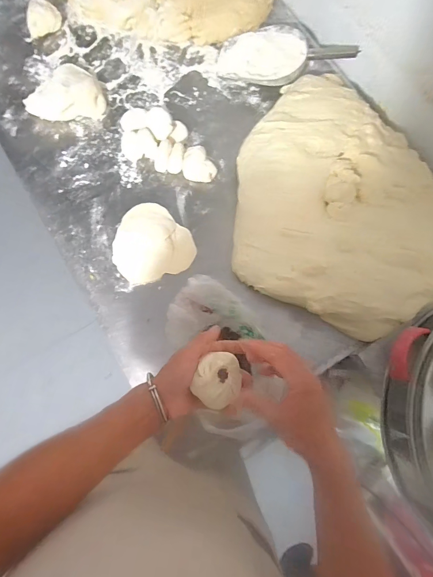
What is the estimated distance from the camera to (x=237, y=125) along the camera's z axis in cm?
75.5

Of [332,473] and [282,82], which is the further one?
[282,82]

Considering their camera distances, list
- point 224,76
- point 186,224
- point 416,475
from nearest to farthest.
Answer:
point 416,475
point 186,224
point 224,76

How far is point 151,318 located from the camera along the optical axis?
2.172 feet

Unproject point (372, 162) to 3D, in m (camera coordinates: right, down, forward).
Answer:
(0.297, -0.241, 0.613)

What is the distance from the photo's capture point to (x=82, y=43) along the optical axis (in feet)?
2.645

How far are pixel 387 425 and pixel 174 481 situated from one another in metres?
0.382

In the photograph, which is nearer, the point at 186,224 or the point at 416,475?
the point at 416,475

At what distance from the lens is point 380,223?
0.581 m

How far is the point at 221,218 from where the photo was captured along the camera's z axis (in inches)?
27.43

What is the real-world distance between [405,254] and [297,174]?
0.795 feet

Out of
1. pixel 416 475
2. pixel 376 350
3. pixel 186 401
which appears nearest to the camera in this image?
pixel 186 401

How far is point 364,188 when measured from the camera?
599 mm

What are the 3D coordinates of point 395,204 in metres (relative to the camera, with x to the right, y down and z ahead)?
(0.325, -0.154, 0.585)

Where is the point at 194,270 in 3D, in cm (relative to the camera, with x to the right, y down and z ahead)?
(-4.7, -3.8, 67.9)

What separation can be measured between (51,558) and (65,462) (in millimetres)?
84

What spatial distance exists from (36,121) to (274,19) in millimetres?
642

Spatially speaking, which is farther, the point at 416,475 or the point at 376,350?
the point at 376,350

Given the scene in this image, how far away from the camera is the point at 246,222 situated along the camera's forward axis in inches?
25.23

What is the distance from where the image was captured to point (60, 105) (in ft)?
2.402

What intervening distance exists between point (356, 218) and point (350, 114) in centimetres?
24.0

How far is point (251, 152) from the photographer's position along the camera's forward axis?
0.664 meters

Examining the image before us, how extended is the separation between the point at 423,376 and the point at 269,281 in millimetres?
293
